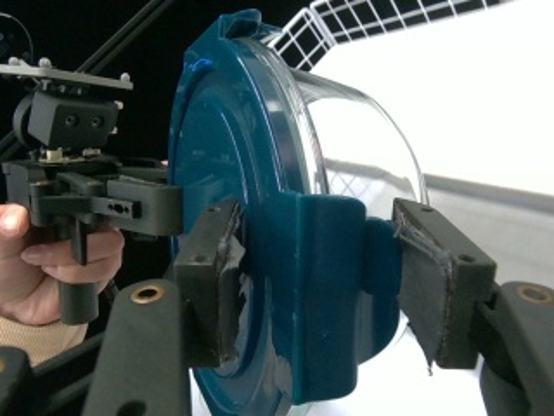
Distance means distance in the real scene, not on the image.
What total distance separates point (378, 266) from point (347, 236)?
0.014 m

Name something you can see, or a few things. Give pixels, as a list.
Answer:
- clear bowl [360, 141]

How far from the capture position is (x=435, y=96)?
0.552m

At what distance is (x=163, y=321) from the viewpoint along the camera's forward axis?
58mm

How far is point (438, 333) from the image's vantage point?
0.235 feet

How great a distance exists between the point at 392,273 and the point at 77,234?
174 mm

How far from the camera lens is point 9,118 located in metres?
0.943

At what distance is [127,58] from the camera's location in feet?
3.383

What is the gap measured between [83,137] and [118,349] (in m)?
0.223

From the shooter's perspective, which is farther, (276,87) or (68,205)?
(68,205)

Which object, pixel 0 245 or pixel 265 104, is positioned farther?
pixel 0 245

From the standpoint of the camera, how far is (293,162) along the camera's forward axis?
9.1cm

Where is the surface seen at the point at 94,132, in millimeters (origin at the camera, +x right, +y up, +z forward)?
(-118, 49, 245)

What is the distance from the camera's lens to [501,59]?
1.668ft

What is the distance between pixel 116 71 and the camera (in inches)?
40.35

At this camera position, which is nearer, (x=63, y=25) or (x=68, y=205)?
(x=68, y=205)

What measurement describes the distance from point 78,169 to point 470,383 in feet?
1.089

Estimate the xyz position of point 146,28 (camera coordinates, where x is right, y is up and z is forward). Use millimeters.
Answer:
(-360, 495, 1040)
